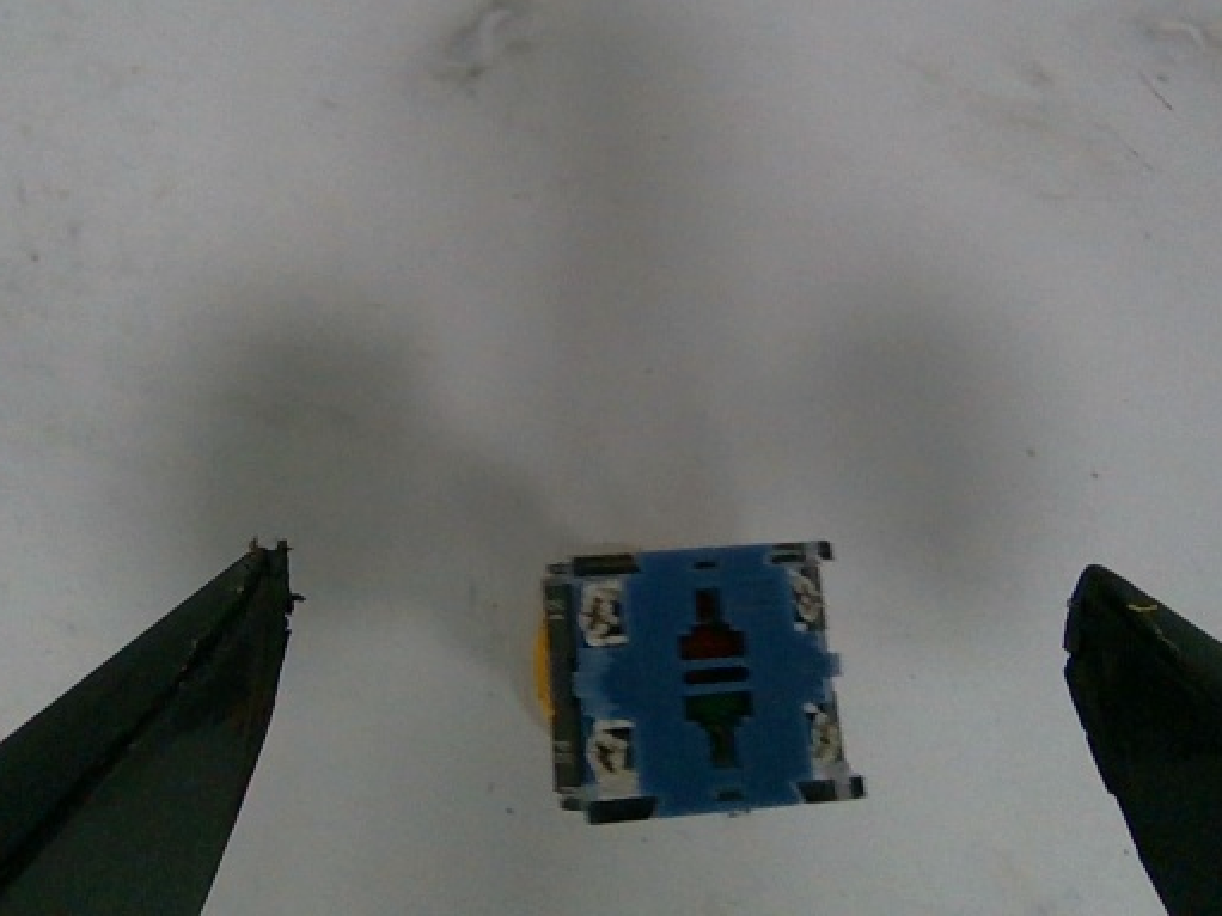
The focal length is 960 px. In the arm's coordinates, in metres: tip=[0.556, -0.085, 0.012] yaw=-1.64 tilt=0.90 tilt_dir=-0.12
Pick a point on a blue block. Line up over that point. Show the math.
Blue block: pixel (701, 678)
Where the gripper would land: (648, 573)
Error right in the picture: about 0.007 m
Error up in the picture: about -0.012 m
Picture right, in the arm's axes = (cos(yaw), sin(yaw)) = (cos(-1.64), sin(-1.64)) = (-0.069, -0.998)
Picture up, in the arm's axes = (-sin(yaw), cos(yaw)) = (0.998, -0.069)
Move = error right * picture right + error up * picture up = 0.007 * (-0.069, -0.998) + (-0.012) * (0.998, -0.069) = (-0.012, -0.006) m
New position = tip + move = (0.556, -0.085) + (-0.012, -0.006) = (0.544, -0.091) m
Distance to move = sqrt((-0.012)^2 + (-0.006)^2) = 0.013 m
Already lined up (within 0.02 m)? 0.013 < 0.02, so yes
